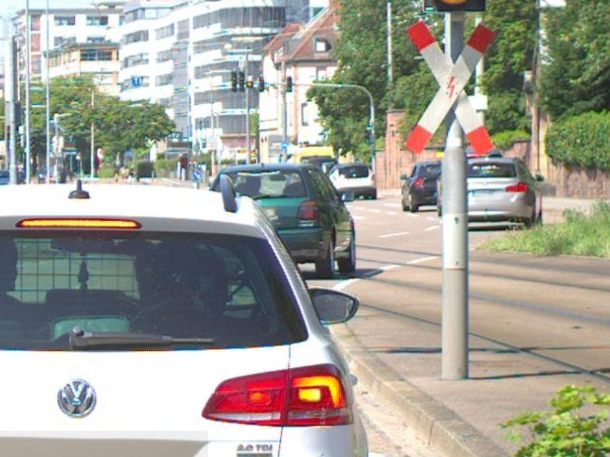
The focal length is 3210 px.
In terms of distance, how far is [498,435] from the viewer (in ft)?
53.4

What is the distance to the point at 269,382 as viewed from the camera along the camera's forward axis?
951cm

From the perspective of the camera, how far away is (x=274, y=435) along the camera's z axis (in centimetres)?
903

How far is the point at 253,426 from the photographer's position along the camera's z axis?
9024mm
